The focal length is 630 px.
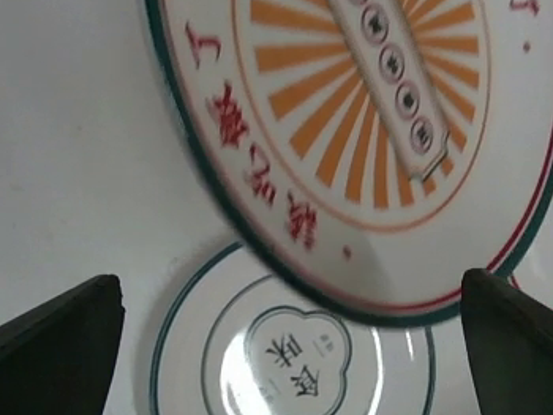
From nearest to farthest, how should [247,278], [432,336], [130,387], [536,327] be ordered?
[536,327] < [130,387] < [247,278] < [432,336]

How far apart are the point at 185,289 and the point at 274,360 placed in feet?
0.225

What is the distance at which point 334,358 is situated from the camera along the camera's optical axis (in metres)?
0.387

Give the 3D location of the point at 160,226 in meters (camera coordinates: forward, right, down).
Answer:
(0.360, -0.066, 0.011)

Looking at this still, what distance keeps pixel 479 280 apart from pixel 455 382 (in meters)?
0.314

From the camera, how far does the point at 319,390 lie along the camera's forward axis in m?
0.383

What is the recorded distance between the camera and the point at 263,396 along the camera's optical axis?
14.61 inches

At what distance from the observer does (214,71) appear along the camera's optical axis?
13.9 centimetres

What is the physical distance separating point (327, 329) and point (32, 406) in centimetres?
29.5

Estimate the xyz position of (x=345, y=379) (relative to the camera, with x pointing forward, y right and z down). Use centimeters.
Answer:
(38.9, 4.3, 10.8)

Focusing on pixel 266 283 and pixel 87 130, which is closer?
pixel 87 130

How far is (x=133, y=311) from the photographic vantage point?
1.155ft

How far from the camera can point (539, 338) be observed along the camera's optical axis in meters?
0.096

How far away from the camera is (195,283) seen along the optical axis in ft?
1.190

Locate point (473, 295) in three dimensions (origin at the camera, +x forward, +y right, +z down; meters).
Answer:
(0.136, 0.044, 0.020)

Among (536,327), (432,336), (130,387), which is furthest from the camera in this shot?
(432,336)

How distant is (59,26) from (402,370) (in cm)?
29.3

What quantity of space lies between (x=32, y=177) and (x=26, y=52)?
6.7cm

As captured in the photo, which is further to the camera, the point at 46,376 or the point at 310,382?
the point at 310,382

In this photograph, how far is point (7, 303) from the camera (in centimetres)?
33.2

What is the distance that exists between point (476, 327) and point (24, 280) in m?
0.268

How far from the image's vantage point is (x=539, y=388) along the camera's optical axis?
0.313 ft

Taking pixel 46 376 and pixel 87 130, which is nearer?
pixel 46 376
